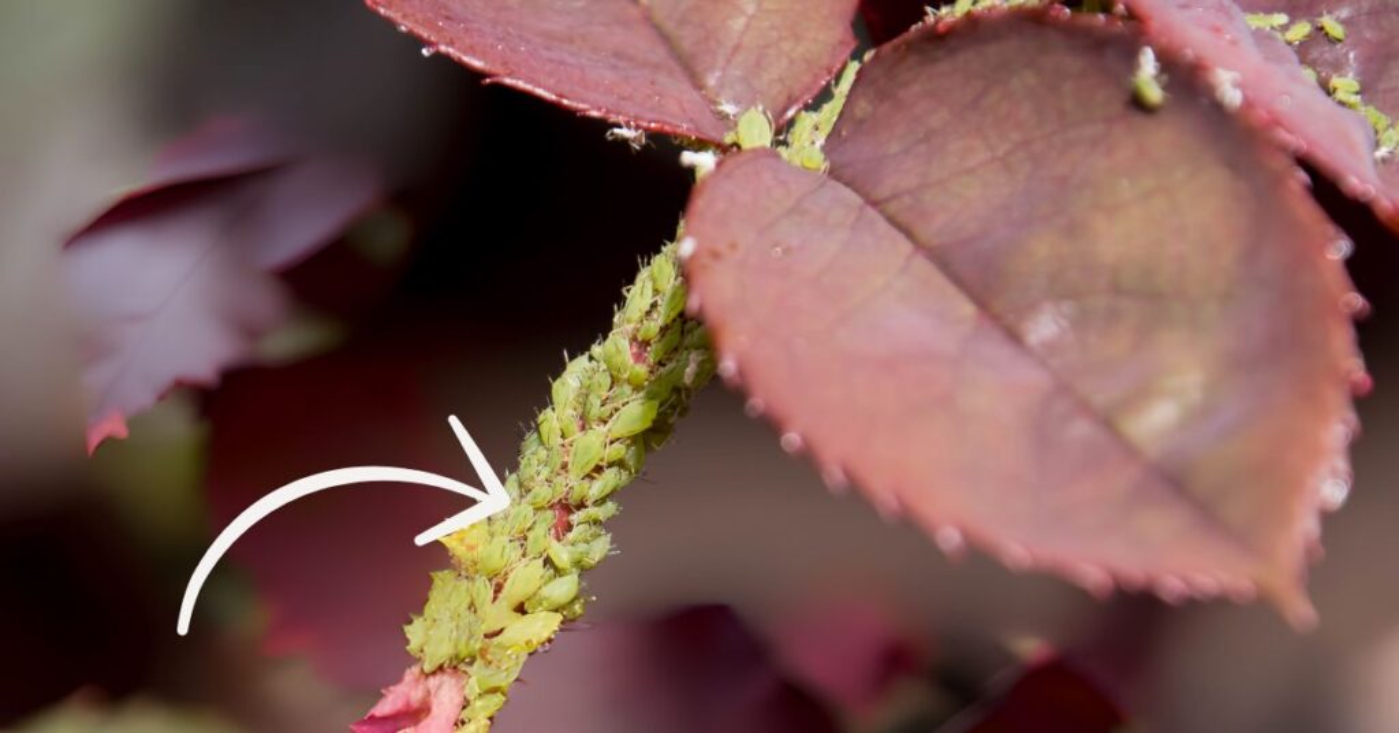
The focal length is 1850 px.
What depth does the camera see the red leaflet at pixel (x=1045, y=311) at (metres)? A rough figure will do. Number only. 0.09
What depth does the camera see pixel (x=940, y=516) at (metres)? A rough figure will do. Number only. 0.08
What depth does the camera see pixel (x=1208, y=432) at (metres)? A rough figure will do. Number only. 0.08
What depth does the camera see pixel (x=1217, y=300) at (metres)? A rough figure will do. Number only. 0.08
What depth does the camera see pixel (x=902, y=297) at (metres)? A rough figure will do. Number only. 0.09
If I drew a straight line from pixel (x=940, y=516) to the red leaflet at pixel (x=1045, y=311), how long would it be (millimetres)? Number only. 13
